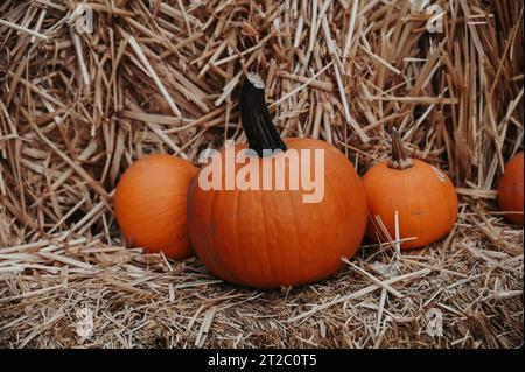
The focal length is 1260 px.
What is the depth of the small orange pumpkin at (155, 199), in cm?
148.6
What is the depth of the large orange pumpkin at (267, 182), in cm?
137.7
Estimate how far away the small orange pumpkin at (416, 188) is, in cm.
145.6
